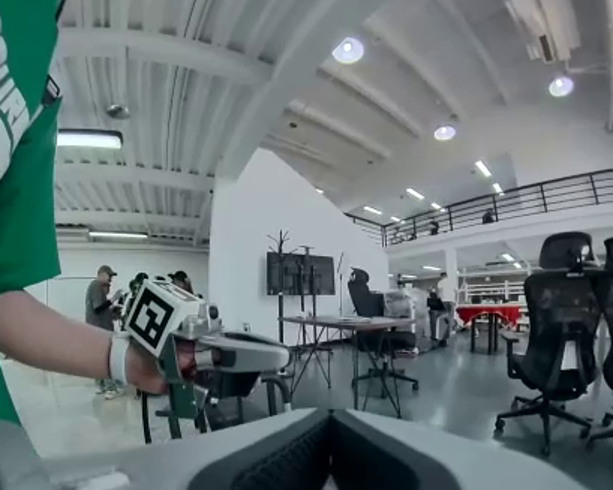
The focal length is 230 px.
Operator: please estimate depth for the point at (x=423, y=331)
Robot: 3.16 m
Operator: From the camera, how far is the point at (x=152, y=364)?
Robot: 0.22 m
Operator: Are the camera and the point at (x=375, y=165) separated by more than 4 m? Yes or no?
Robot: yes
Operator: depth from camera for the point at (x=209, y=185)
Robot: 3.07 m
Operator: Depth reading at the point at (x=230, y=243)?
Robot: 2.74 m
